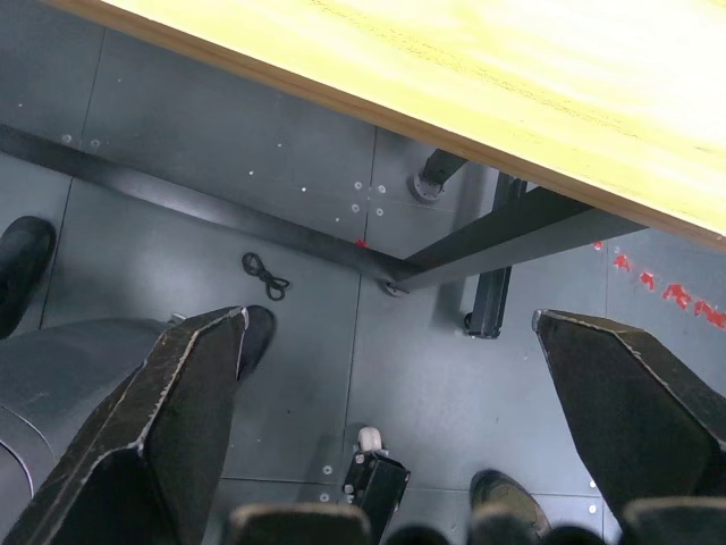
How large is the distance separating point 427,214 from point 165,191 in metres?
0.434

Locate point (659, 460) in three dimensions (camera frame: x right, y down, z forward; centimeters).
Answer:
(4.6, 2.9, 6.8)

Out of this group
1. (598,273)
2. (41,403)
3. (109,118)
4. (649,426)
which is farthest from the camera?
(598,273)

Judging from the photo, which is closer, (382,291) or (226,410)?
(226,410)

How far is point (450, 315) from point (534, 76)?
0.623 m

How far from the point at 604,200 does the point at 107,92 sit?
2.545 ft

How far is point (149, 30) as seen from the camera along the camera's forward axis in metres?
0.163

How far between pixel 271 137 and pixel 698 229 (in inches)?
26.04

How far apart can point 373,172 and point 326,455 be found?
48.2 cm

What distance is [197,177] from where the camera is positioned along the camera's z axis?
2.394 feet

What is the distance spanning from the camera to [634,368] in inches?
2.87

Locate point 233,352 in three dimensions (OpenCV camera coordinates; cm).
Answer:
(-2.7, 1.7, 9.6)

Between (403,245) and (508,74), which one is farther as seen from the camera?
(403,245)

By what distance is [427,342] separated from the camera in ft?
2.534

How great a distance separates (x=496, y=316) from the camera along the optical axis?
0.728 metres

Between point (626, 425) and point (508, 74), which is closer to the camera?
point (626, 425)

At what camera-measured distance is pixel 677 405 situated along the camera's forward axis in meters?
0.064

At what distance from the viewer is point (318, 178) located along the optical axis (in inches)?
30.11

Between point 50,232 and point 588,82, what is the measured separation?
29.70 inches

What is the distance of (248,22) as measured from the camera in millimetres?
159

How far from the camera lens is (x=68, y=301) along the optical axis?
684 millimetres

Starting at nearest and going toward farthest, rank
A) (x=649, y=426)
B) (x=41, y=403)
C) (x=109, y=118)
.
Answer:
(x=649, y=426) → (x=41, y=403) → (x=109, y=118)

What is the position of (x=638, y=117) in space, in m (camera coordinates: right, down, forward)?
(0.125, -0.069, 0.199)
